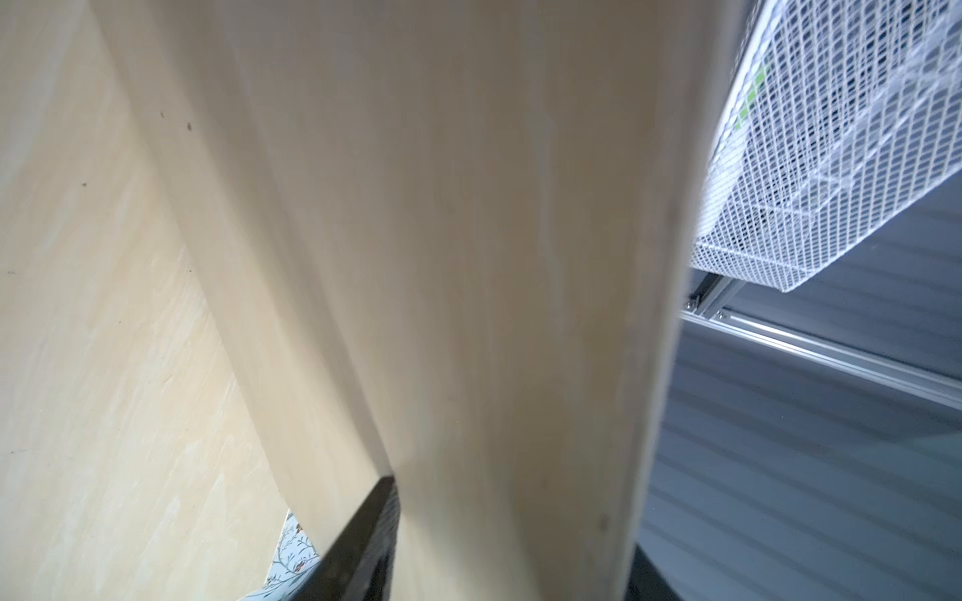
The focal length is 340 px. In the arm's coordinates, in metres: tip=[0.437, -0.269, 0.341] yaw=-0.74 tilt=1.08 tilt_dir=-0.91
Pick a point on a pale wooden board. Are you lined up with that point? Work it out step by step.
Pale wooden board: pixel (142, 506)
Where the gripper would land if lowered vertically: (83, 257)
Error right in the image ≈ -0.058 m (measured in the arm's xy plane; from this camera angle, the point appears right of the landing spot)
Error up in the image ≈ -0.181 m
Image right, in the arm's axes = (cos(yaw), sin(yaw)) = (cos(-0.74), sin(-0.74)) = (0.738, -0.674)
Image up, in the arm's axes = (-sin(yaw), cos(yaw)) = (0.674, 0.738)
Move = error right · image right + error up · image up = -0.058 · (0.738, -0.674) + (-0.181) · (0.674, 0.738) = (-0.165, -0.094) m
Goal = tip + move = (0.437, -0.269) + (-0.165, -0.094) = (0.272, -0.363) m
Distance to move = √((-0.165)² + (-0.094)²) = 0.190 m
Lined up (within 0.02 m)? 0.190 ≥ 0.02, so no
